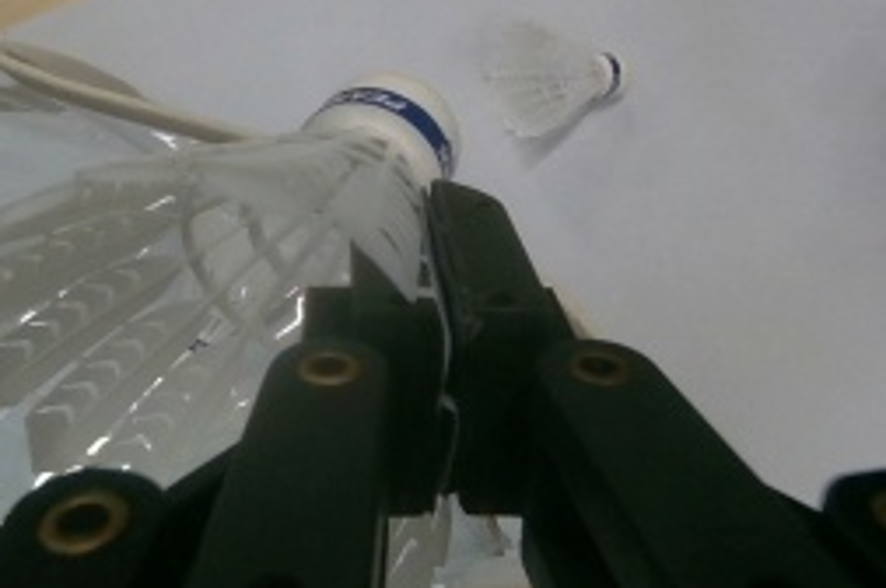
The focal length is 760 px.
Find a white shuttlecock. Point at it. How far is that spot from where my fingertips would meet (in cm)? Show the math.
Where the fingertips would meet: at (412, 250), depth ≈ 11.4 cm
White shuttlecock: at (551, 75), depth ≈ 45.4 cm
Forward = object depth - fingertip depth = 45.4 - 11.4 = 34.0 cm
Right of the fingertips ≈ 11.2 cm
Down from the fingertips ≈ -8.2 cm
Straight-line distance = √(forward² + right² + down²) = √(34.0² + 11.2² + (-8.2)²) = 36.7 cm
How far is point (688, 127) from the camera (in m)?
0.46
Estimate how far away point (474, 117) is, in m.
0.44
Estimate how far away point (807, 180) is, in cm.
45.4
